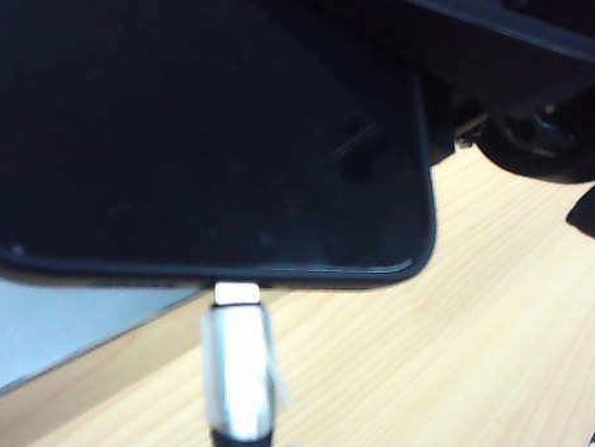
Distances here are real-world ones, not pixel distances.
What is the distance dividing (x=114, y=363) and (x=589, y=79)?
187mm

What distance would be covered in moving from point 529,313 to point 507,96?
1.088 feet

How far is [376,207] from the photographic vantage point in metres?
0.101

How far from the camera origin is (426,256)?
0.104 metres

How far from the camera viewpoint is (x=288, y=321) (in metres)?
0.282

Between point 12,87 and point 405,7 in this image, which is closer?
point 12,87

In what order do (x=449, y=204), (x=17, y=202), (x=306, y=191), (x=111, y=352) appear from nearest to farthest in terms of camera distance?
1. (x=17, y=202)
2. (x=306, y=191)
3. (x=111, y=352)
4. (x=449, y=204)

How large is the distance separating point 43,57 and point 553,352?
0.399 m

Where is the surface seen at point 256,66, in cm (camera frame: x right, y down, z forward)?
(-0.7, -2.6, 9.8)

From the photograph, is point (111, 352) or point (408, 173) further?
point (111, 352)

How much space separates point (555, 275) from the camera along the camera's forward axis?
1.505ft

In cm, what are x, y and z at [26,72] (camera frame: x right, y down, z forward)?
(-3.6, -2.0, 8.0)

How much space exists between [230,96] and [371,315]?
239mm

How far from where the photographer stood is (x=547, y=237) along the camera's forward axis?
483mm

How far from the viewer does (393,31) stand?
110 millimetres

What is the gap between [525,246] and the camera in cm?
45.5

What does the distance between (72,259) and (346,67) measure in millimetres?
59

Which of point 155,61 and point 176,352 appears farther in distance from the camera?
point 176,352

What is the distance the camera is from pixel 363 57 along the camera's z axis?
0.110 meters

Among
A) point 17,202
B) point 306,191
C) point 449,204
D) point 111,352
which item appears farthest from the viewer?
point 449,204

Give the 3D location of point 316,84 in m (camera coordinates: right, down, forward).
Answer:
(0.003, -0.024, 0.103)

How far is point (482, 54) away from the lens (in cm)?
10.8

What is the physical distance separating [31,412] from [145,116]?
0.502 ft
